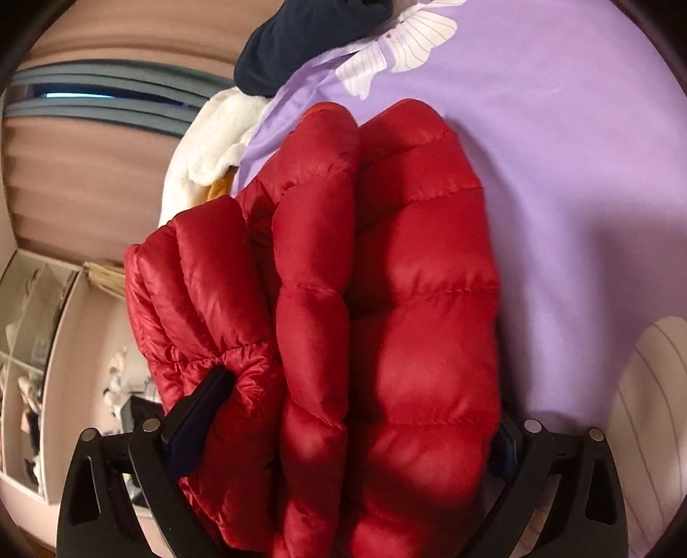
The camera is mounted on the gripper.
(1) From the camera, how far is the point at (554, 342) (inches)?
Solution: Roughly 2.6 inches
(2) What's the as-the-crow-flies distance from the point at (193, 101) to the point at (232, 310) (inches)?
Solution: Roughly 48.8 inches
(3) Kindly provide the distance between the point at (212, 406) and the point at (256, 83). (Unit: inches)
Solution: Roughly 18.8 inches
